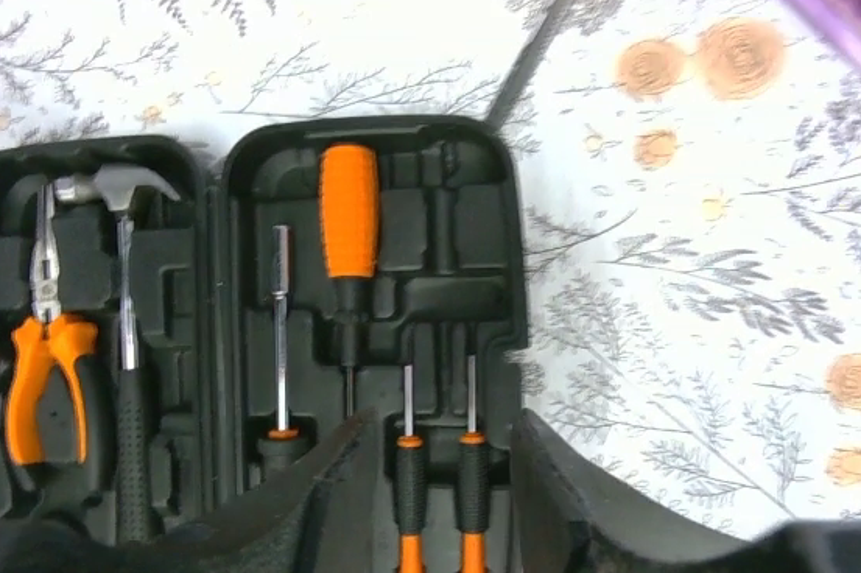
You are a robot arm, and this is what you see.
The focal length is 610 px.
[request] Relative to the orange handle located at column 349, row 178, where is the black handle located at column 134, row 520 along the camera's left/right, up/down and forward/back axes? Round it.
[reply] 5 inches left, then 7 inches down, then 1 inch forward.
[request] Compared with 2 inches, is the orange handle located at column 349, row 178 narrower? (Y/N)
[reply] Y.
